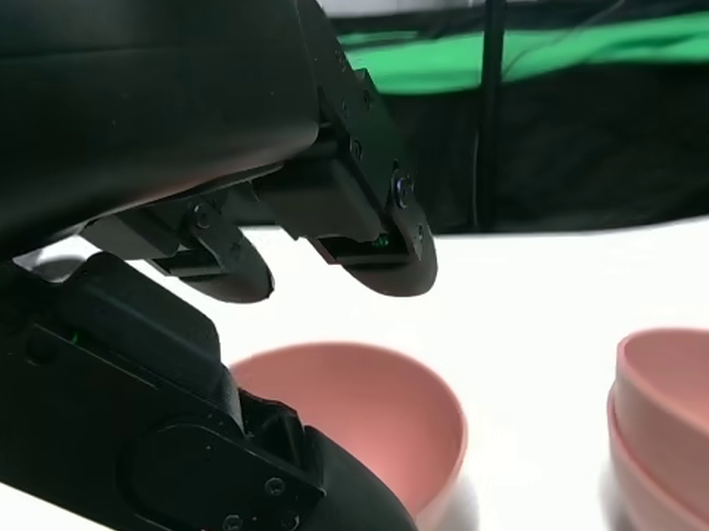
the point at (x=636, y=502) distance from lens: 19.4 centimeters.
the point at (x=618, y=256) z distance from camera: 46.9 centimeters.
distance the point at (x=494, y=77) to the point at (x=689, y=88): 24.3 centimeters.
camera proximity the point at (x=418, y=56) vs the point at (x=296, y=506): The point at (x=296, y=506).
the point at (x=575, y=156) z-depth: 79.8 centimeters.
